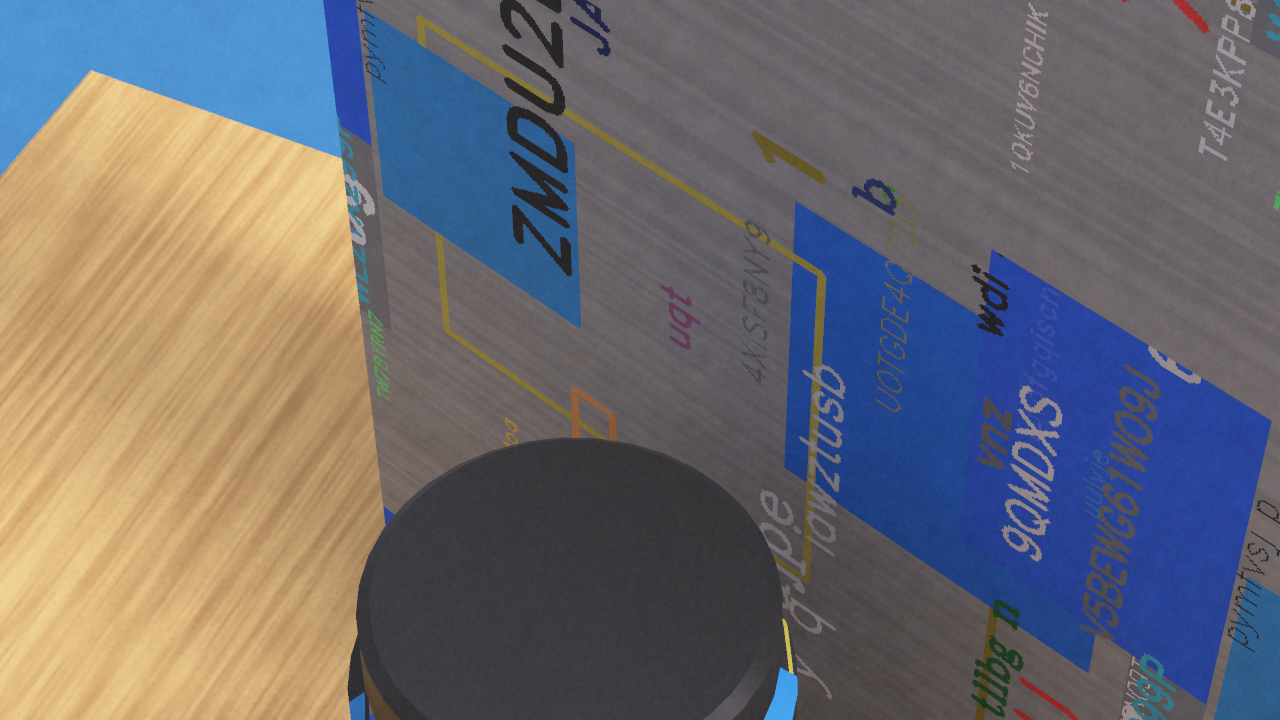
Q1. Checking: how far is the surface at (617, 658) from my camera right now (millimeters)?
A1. 430 mm.

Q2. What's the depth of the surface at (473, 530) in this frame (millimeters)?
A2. 445 mm.

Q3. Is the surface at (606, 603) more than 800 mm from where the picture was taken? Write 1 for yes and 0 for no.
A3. 0

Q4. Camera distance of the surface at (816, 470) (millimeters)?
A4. 478 mm.

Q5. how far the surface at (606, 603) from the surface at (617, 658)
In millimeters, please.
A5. 10 mm.

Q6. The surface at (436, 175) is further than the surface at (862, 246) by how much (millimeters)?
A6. 73 mm.

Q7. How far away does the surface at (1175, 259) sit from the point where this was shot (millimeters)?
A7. 387 mm.

